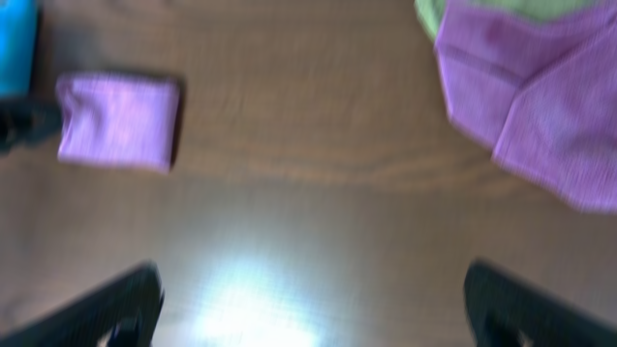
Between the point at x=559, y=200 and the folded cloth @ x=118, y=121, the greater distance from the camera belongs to the folded cloth @ x=118, y=121.
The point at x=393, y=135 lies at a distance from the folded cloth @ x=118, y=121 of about 0.341 m.
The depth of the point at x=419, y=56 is 0.362 m.
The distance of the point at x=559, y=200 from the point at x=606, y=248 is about 0.062 m.
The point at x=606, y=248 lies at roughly 0.316 m from the camera.
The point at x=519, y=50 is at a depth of 0.314 m.
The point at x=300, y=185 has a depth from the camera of 0.379 m.
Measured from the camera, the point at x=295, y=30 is 0.393 m away.
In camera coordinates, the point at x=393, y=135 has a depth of 0.362 m.
